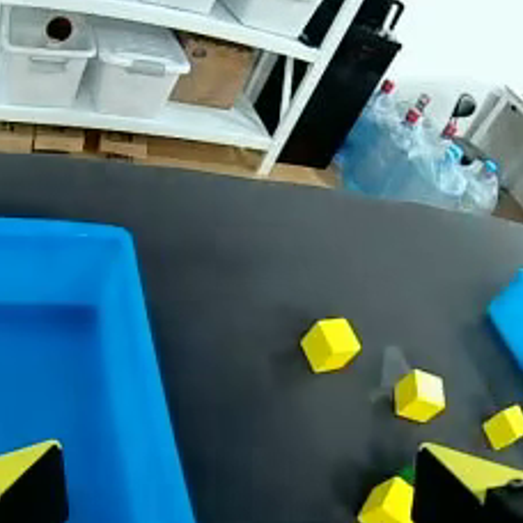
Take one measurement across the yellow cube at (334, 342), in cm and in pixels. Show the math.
Real span ≈ 4.3 cm
Edge pixels: (306, 356), (355, 332)
Span in the image = √((355 - 306)² + (356 - 332)²) = 55 px
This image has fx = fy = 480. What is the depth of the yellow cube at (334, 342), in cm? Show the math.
Distance from the camera = focal length · real span / span in the image = 480 · 4.3 / 55 = 37.5 cm
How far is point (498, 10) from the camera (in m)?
1.941
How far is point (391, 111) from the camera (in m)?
1.928
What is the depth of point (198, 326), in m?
0.356
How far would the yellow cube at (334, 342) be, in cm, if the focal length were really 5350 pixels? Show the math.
Distance from the camera = focal length · real span / span in the image = 5350 · 4.3 / 55 = 418.3 cm
